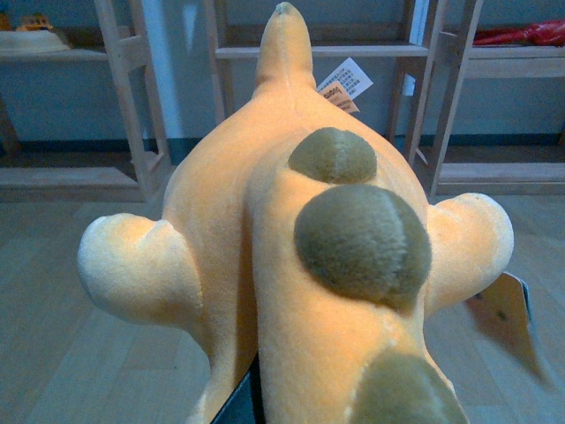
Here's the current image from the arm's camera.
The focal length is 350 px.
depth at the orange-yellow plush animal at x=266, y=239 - 71 millimeters
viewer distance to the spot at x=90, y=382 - 671 millimeters
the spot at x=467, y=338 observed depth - 742 millimeters
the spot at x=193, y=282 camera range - 117 millimeters
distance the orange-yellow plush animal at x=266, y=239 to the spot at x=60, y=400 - 772 millimeters
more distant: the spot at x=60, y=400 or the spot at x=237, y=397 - The spot at x=60, y=400
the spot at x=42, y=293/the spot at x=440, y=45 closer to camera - The spot at x=42, y=293
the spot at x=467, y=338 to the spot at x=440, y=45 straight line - 888 millimeters
